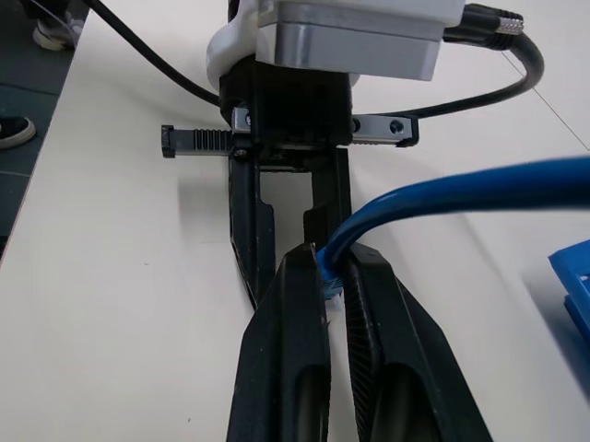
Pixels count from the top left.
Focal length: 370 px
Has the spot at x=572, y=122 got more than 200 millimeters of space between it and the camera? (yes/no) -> Yes
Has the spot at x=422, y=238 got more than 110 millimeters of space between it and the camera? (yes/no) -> Yes
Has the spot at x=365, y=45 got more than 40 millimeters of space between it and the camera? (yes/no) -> Yes
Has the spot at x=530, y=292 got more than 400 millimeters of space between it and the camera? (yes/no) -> No
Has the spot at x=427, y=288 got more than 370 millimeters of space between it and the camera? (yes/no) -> No
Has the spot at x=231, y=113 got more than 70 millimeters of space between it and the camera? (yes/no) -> Yes
